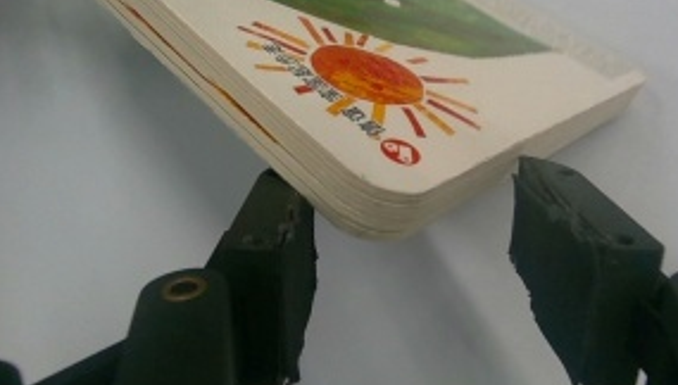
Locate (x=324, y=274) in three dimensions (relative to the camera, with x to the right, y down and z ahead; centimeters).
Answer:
(-0.4, 2.5, 16.1)

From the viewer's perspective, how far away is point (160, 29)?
101 millimetres

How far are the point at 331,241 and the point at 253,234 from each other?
8.9 cm

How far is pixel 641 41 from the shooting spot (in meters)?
0.17

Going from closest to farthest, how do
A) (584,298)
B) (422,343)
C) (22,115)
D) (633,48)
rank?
(584,298) → (422,343) → (633,48) → (22,115)

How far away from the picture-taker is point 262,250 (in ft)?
0.24

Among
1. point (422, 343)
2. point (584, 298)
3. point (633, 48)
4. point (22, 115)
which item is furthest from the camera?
point (22, 115)

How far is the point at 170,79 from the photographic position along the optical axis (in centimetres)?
21.3

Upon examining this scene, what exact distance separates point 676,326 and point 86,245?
179 millimetres

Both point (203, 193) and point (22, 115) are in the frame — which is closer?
point (203, 193)

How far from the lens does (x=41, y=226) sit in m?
0.19

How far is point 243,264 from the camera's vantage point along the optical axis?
73 millimetres

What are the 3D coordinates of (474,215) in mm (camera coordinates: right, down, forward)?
(42, 7, 157)

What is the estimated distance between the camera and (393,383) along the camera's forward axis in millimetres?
142

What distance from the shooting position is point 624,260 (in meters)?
0.07

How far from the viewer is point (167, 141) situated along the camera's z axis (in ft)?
0.65

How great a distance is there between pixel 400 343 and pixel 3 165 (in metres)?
0.17

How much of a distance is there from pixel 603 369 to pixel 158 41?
0.10 m

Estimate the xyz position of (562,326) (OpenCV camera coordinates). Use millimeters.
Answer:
(34, 21, 78)

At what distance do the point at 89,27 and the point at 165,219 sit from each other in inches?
4.56

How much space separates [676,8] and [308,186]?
164mm

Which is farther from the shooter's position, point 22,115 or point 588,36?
point 22,115

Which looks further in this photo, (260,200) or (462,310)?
(462,310)
